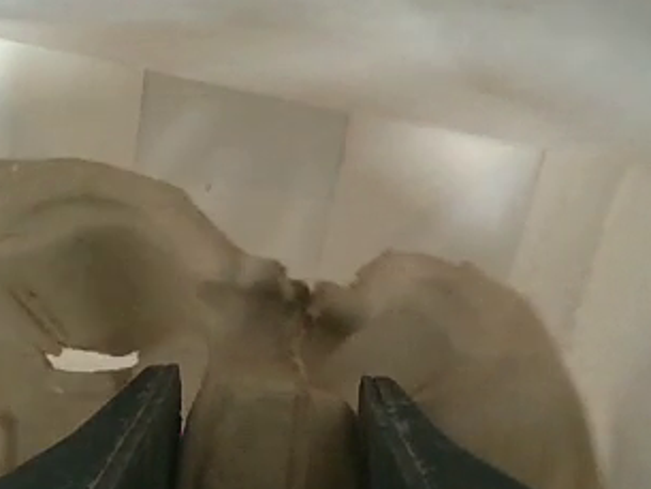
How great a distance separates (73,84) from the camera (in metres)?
0.270

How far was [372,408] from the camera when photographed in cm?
12.8

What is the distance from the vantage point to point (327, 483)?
129mm

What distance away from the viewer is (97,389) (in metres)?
0.165

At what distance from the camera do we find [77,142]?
27.2cm
